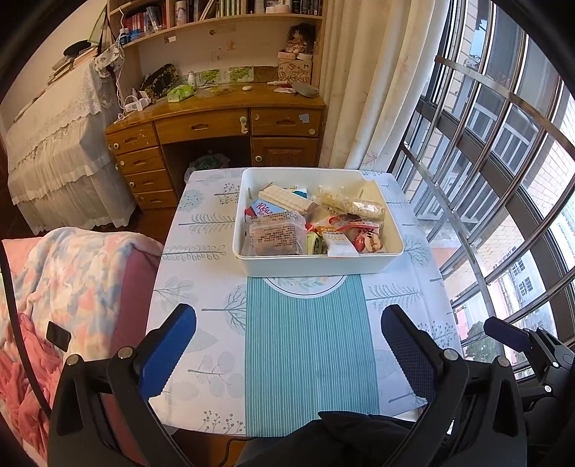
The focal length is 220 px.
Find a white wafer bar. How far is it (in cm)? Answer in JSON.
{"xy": [286, 201], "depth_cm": 47.4}
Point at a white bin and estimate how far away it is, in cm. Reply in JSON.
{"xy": [316, 268], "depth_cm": 40.1}
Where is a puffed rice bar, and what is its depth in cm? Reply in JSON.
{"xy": [363, 208], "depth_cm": 43.2}
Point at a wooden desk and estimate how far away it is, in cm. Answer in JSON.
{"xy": [216, 122], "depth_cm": 89.8}
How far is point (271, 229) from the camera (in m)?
0.40
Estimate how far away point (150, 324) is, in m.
0.36
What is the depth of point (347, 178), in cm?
52.7
